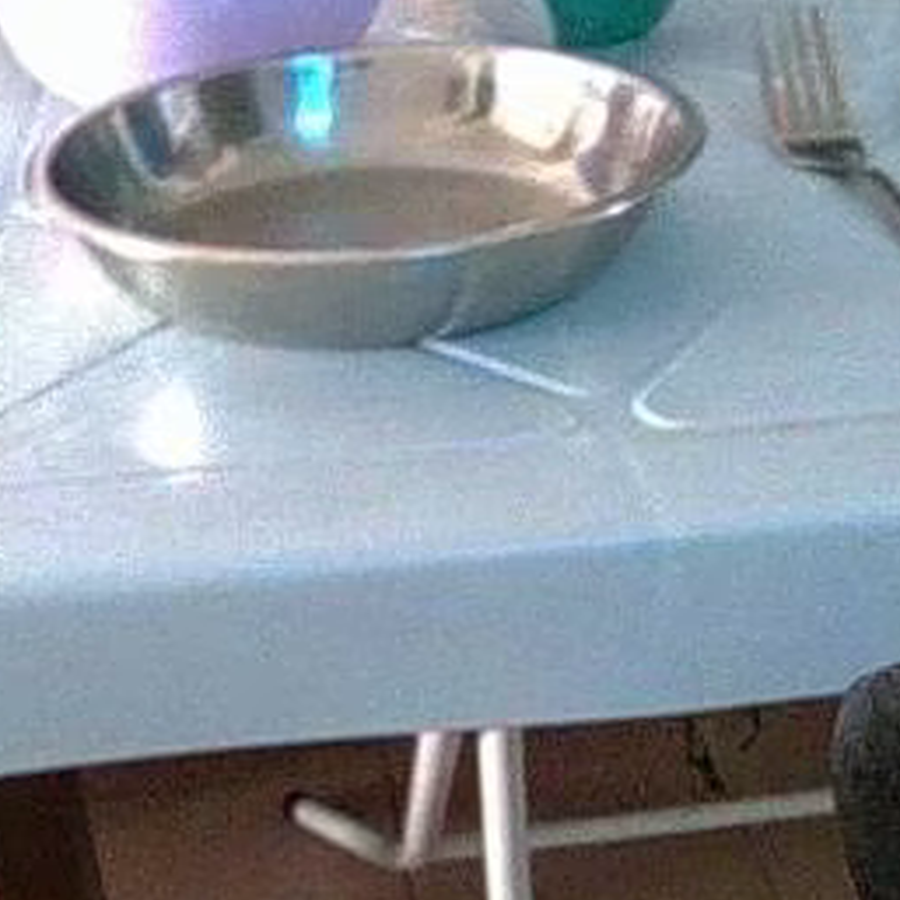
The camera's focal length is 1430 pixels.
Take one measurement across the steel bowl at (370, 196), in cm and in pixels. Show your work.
Actual span: about 13.6 cm
Edge pixels: (33, 196), (653, 196)
Apparent span = 653 - 33 = 620 px
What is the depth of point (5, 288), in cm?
35.3
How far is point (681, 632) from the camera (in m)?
0.253
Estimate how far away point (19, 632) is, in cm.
24.6
